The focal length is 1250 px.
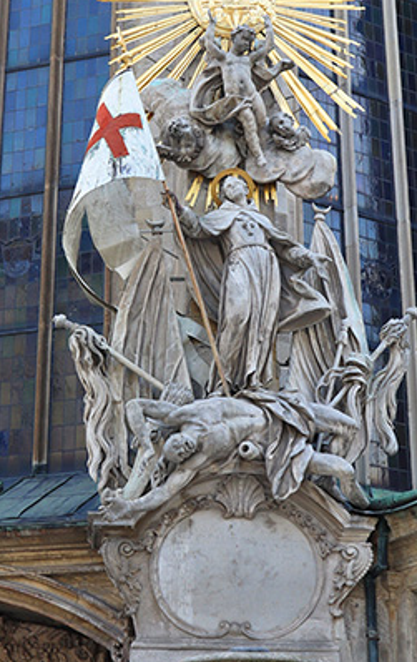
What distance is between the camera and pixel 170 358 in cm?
970

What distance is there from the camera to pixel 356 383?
936 cm

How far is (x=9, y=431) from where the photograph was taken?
42.7 feet

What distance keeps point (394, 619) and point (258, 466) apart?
5.10 feet

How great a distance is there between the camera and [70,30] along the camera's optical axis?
1472 centimetres

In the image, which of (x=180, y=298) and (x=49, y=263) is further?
(x=49, y=263)

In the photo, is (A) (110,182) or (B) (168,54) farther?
(B) (168,54)

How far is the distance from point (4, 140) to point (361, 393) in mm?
6601

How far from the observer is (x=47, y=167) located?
45.8ft

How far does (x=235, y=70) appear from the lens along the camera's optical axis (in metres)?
10.3

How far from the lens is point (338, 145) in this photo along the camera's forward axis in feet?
46.2

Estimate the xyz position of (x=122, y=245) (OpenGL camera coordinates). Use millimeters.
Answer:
(-661, 649, -9744)

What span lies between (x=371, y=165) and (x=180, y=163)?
14.8 feet

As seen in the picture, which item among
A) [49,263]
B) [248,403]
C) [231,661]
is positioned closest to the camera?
[231,661]

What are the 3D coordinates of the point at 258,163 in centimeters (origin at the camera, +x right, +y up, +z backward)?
(40, 134, -1031)

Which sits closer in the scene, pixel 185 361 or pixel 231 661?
pixel 231 661

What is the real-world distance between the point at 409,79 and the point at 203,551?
8094 mm

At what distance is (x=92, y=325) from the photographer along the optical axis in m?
13.0

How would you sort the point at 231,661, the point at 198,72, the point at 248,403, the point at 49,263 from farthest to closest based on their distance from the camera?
1. the point at 49,263
2. the point at 198,72
3. the point at 248,403
4. the point at 231,661

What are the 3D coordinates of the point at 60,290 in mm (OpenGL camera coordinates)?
(-1565, 424, -13427)

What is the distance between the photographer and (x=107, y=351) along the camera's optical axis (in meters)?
9.65

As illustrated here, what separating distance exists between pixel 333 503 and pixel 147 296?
2379mm

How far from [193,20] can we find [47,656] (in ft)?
18.8
